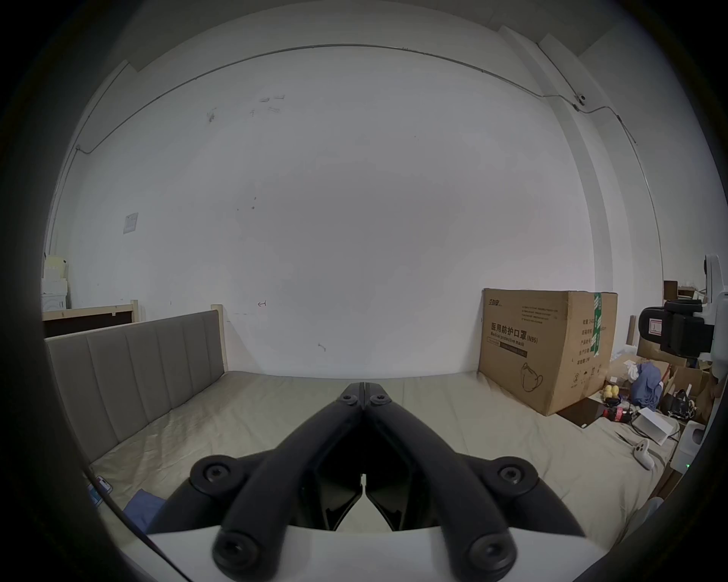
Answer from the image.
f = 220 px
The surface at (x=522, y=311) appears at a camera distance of 80.5 cm.
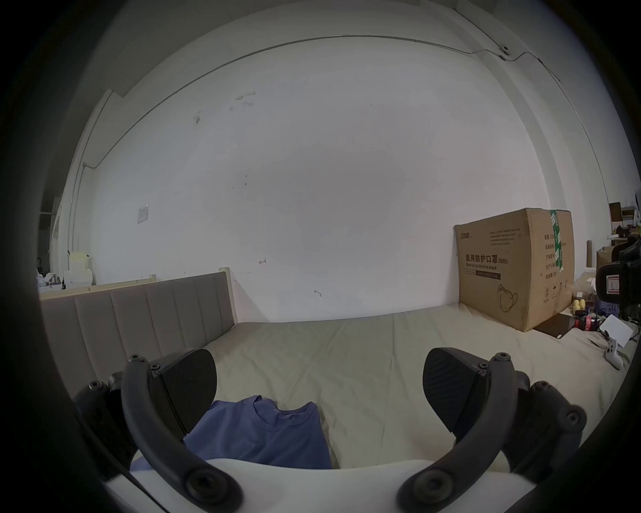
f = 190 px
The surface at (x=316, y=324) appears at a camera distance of 102.2 cm.
